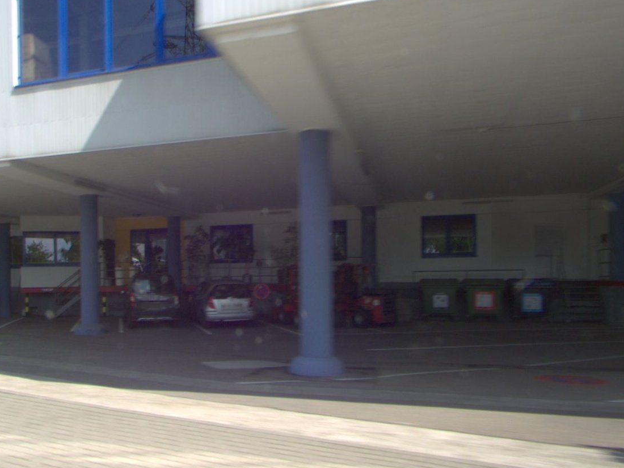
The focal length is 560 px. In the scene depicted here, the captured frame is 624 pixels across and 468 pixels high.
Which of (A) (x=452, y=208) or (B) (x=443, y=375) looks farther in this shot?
(A) (x=452, y=208)

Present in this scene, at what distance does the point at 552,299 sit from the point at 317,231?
1245 cm

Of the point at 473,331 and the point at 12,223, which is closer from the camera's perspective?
the point at 473,331

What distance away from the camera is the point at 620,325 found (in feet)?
60.9

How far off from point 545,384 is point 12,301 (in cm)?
2399

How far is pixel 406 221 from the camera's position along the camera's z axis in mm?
23049

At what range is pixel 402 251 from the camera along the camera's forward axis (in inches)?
905

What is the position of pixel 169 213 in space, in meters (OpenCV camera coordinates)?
(-5.62, -0.83, 21.54)

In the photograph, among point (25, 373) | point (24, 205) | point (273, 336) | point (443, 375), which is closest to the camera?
point (25, 373)

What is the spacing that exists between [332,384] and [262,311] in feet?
46.0

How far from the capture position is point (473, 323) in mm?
20066

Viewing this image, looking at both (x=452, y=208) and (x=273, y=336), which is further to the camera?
(x=452, y=208)

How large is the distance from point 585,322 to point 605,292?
118 centimetres

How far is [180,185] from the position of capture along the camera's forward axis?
17.0 m

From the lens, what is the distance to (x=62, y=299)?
2453 cm

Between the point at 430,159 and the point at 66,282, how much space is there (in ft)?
55.4

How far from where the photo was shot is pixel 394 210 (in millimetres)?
23153

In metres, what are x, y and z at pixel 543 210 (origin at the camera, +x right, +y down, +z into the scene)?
(8.30, -0.78, 22.21)

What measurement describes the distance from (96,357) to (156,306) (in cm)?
617

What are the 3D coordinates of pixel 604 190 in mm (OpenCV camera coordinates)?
(9374, -1287, 20152)

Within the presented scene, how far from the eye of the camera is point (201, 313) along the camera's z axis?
18.2 m

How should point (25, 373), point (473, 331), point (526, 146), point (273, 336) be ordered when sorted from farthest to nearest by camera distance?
point (473, 331) → point (273, 336) → point (526, 146) → point (25, 373)

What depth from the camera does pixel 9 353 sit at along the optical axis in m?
11.5
